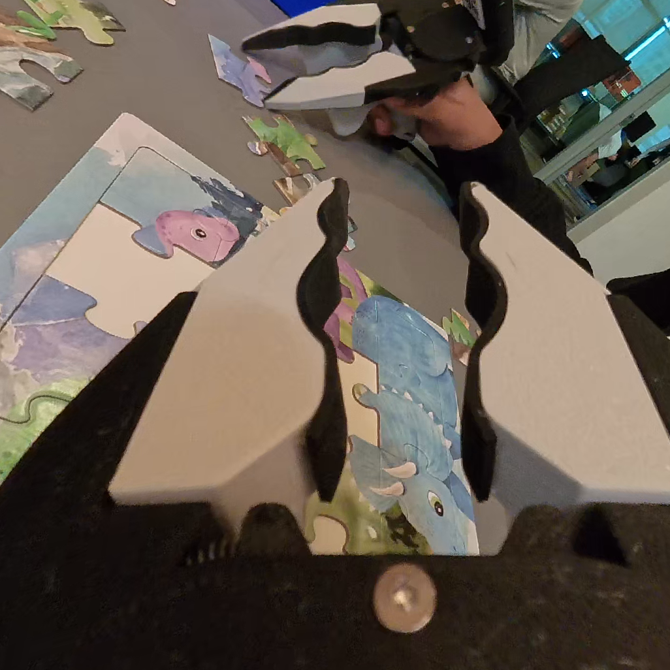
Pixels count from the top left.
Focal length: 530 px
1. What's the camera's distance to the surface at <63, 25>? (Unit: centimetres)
23.8 centimetres
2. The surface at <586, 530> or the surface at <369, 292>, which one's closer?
the surface at <586, 530>
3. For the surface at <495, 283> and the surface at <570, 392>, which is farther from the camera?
the surface at <495, 283>
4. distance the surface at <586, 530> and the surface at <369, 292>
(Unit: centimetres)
23.6 centimetres
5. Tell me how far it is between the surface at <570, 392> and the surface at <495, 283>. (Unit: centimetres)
2.8 centimetres
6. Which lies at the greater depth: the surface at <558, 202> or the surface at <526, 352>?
the surface at <558, 202>
